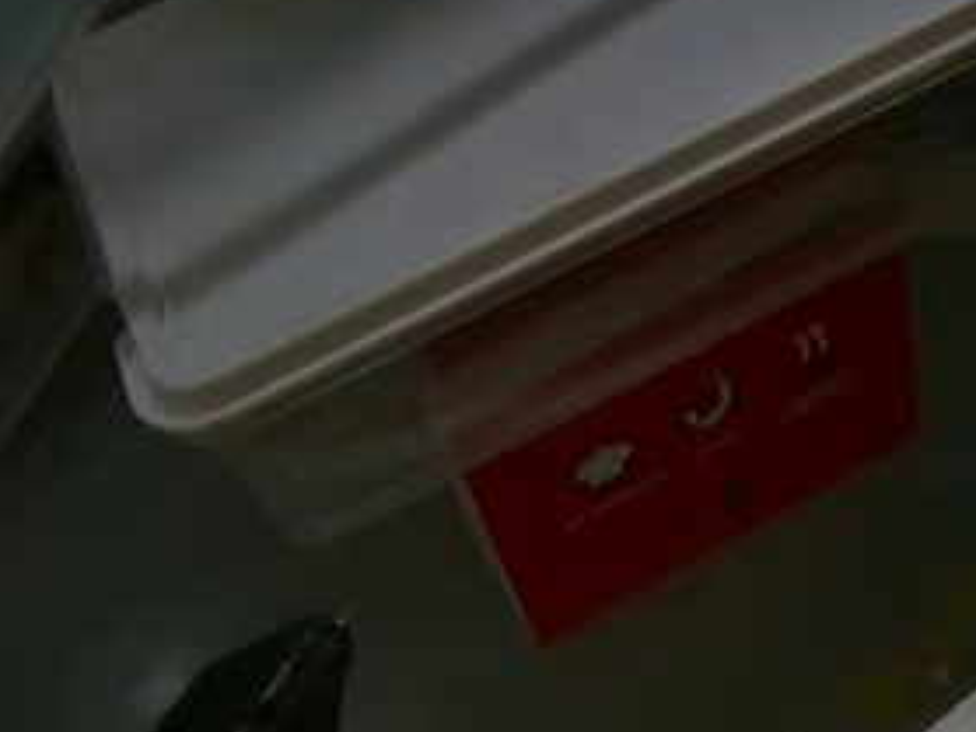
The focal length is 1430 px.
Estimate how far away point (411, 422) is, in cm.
26.2
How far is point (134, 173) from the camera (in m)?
0.287
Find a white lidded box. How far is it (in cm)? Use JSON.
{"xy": [578, 15], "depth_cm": 28.6}
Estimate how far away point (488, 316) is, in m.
0.253
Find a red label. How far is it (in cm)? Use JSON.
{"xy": [704, 439], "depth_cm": 31.2}
